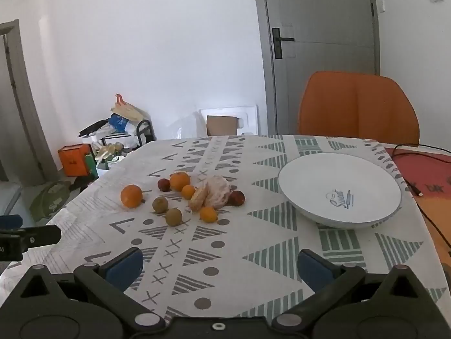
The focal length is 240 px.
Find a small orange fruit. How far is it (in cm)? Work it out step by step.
Pixel: (131, 196)
Opposite edges: (131, 184), (131, 207)
Span in pixels = 207 - 184 = 23 px
True span: about 4.2 cm
Distance from the camera = focal length * true span / span in pixels = 240 * 4.2 / 23 = 43.8 cm
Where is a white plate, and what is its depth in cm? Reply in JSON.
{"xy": [340, 190], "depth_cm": 38.4}
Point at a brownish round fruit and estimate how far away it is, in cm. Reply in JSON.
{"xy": [173, 217], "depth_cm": 37.1}
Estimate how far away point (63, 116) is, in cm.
222.6
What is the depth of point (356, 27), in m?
1.221
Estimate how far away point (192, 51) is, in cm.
164.5
